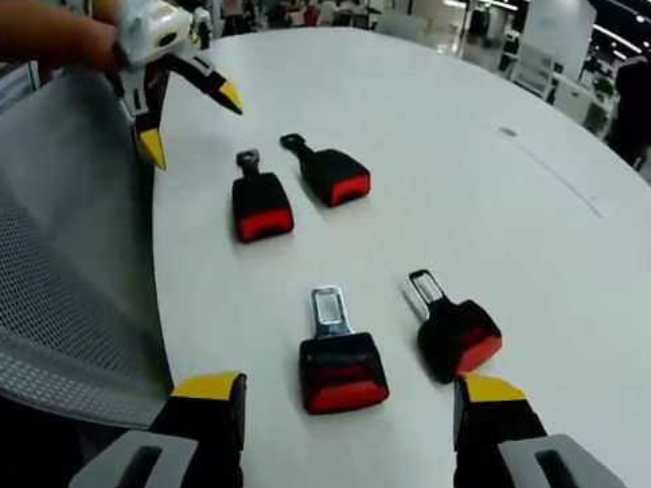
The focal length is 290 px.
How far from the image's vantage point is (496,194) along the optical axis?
319 millimetres

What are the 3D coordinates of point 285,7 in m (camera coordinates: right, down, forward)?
(-0.781, -4.268, 3.811)

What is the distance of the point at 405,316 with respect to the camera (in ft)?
0.692

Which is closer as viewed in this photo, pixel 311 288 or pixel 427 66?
pixel 311 288

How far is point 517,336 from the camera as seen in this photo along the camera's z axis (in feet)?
0.637

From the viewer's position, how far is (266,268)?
23.8cm

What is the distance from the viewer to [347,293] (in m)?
0.224

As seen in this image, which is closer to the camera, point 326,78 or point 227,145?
point 227,145

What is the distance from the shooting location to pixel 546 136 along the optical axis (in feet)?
1.620

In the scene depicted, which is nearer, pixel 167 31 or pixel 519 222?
pixel 167 31

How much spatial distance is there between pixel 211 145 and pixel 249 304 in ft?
0.880

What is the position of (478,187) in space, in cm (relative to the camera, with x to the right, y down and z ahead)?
(19.7, -7.3, 32.6)

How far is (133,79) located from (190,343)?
0.925 ft

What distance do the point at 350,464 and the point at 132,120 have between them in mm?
378

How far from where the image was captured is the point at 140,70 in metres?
0.224

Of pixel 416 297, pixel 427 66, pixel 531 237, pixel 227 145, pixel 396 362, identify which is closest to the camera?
pixel 396 362

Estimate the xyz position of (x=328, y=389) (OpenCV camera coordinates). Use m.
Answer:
(0.001, 0.085, 0.153)

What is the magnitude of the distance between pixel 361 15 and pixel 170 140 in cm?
518.9

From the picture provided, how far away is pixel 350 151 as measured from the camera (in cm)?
36.3

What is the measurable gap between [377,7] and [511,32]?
2.421 metres

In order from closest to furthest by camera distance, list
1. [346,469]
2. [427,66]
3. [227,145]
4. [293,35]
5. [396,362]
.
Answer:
[346,469], [396,362], [227,145], [427,66], [293,35]

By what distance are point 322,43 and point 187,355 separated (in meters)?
1.193

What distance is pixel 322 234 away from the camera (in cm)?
26.4
